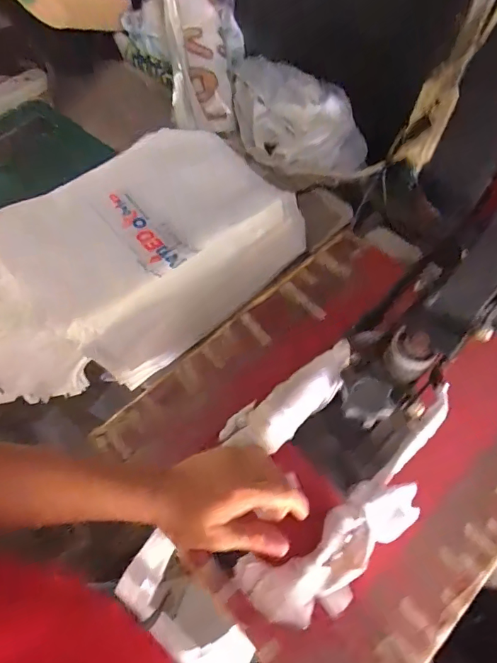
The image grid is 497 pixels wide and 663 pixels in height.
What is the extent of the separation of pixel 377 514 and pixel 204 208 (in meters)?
0.680

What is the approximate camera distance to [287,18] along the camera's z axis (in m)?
1.022

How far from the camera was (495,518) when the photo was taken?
481 millimetres

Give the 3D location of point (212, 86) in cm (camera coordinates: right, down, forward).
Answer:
(-7.9, -54.2, 100.4)

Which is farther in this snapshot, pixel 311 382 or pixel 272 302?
pixel 272 302

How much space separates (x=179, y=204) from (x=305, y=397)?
22.29 inches

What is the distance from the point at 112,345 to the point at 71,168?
0.582 meters

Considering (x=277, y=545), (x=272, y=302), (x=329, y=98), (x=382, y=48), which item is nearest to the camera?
(x=277, y=545)

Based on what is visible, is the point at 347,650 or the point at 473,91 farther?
the point at 473,91

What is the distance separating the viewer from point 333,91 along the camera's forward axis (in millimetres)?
888

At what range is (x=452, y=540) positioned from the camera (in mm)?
477

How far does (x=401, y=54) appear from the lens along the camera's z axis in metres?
0.972

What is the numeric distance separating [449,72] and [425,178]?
0.723ft

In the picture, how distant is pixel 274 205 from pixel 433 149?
323 mm

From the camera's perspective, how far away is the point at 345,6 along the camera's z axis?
0.962 m

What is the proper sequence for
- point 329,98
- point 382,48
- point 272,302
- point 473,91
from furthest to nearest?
point 382,48, point 329,98, point 473,91, point 272,302

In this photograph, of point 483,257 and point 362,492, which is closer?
point 362,492

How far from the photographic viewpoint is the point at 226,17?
1.027 metres

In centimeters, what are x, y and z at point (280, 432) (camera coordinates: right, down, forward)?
(3.4, 10.6, 47.4)

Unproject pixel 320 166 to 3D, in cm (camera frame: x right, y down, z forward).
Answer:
(14.7, -33.9, 92.7)

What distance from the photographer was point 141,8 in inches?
43.58

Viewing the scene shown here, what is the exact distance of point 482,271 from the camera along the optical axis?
1.697ft

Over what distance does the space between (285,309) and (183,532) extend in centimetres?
33.2
